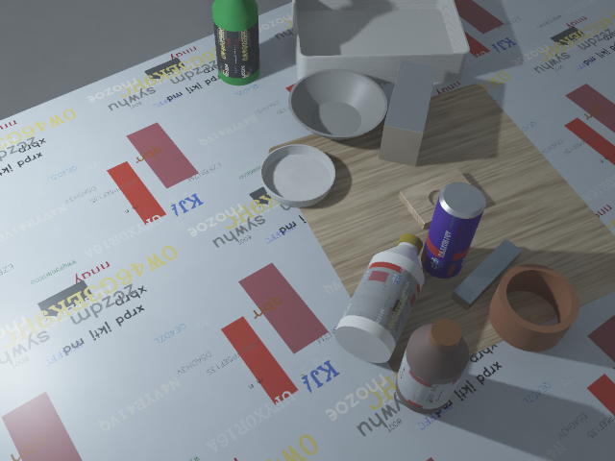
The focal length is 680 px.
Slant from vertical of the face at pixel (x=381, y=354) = 0 deg
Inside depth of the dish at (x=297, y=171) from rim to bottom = 0.015 m
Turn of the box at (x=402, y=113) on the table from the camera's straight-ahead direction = 12 deg
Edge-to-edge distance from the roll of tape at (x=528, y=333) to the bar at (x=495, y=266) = 0.011 m
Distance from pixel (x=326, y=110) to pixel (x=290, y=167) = 0.128 m
